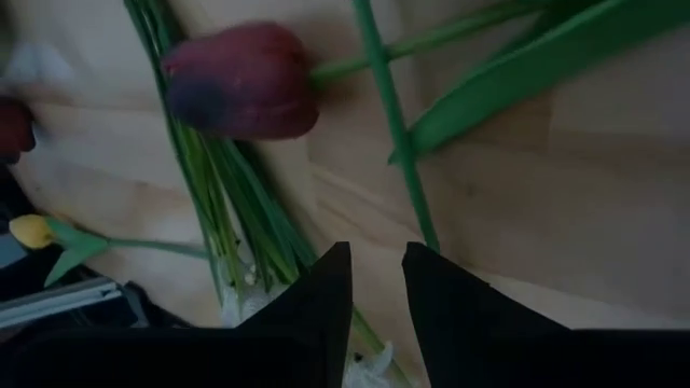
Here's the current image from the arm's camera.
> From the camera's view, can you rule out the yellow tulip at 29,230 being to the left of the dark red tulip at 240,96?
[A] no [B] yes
A
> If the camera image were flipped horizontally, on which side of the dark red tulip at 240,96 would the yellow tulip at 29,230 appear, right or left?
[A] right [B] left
A
